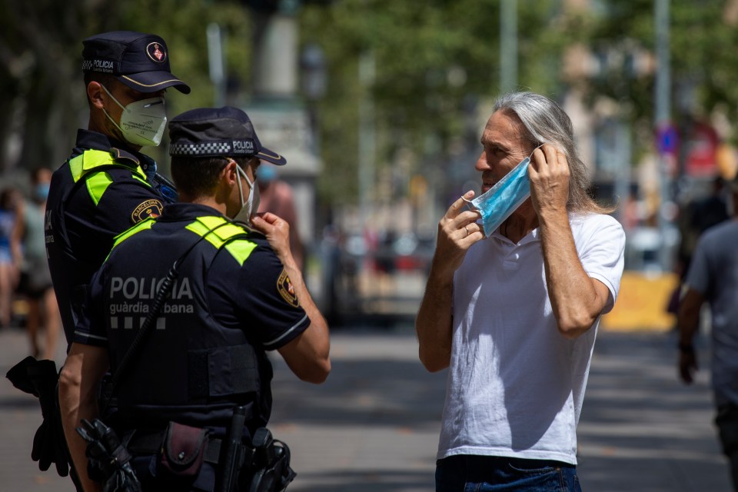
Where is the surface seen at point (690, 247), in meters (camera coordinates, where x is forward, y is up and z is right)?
(30.00, -0.01, 3.64)

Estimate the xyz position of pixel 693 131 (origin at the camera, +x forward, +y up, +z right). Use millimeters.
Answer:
(53125, 2284, 6499)

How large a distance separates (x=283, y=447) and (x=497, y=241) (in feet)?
2.94

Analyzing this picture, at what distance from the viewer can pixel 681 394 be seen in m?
24.2

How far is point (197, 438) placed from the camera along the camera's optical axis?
654 centimetres

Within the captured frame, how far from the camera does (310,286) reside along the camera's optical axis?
4700cm

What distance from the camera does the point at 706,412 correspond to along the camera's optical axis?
21.9 meters

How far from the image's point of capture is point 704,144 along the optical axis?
51.8m

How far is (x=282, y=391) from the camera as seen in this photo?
24.0m

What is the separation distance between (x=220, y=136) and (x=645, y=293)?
32.8 metres

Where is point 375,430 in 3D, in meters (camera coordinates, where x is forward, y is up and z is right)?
(19.45, -1.35, 0.05)

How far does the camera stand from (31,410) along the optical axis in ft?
69.2

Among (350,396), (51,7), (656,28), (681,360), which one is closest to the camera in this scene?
(681,360)

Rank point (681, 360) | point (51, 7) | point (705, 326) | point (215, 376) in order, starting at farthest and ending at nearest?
point (51, 7) → point (705, 326) → point (681, 360) → point (215, 376)

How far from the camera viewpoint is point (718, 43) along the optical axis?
65.9m

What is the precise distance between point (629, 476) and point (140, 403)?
31.4 ft

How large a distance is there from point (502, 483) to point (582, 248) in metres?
0.68

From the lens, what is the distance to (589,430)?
64.0ft

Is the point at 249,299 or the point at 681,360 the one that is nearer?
the point at 249,299

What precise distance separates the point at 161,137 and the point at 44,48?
41253mm

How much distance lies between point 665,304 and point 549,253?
3182 centimetres

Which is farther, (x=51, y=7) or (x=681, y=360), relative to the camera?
(x=51, y=7)

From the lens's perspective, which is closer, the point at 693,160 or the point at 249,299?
the point at 249,299
